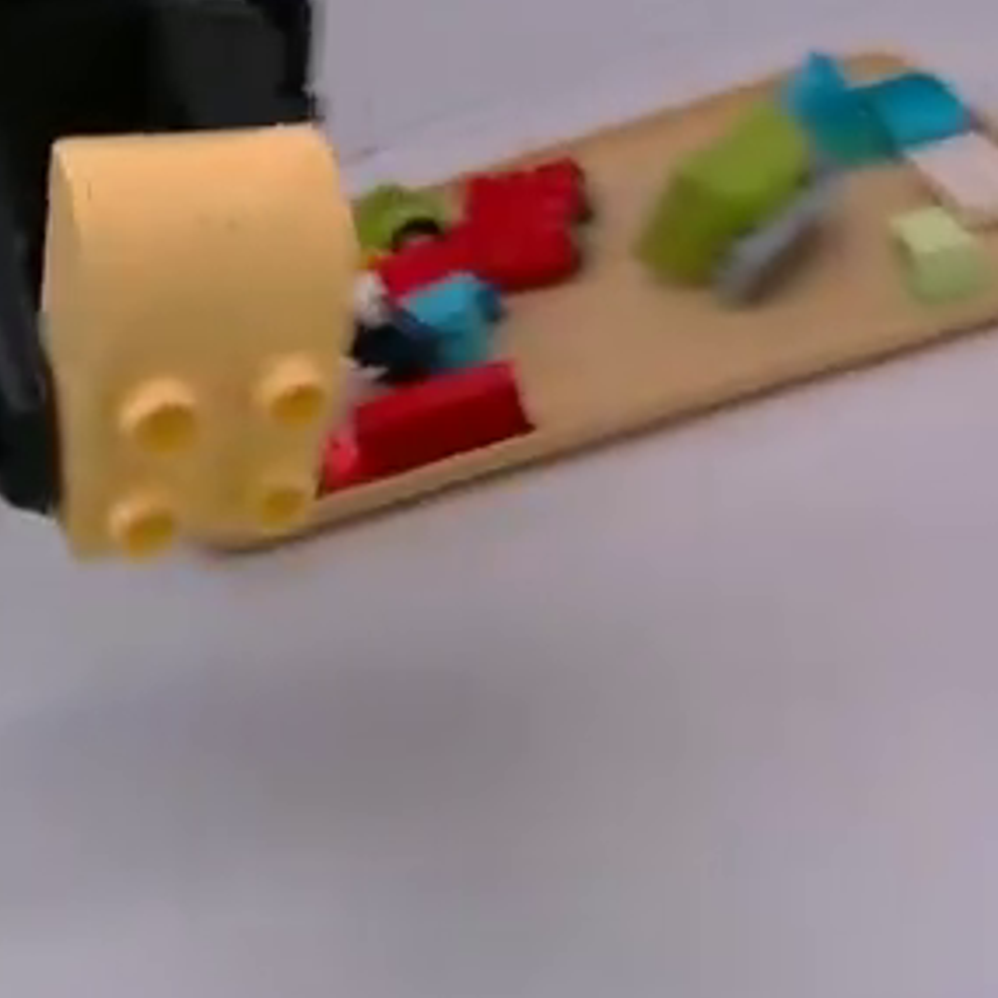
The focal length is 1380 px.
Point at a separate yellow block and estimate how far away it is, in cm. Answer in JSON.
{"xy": [201, 274], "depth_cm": 15.1}
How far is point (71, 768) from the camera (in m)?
0.448
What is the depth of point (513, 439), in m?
0.510
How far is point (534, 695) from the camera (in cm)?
41.0
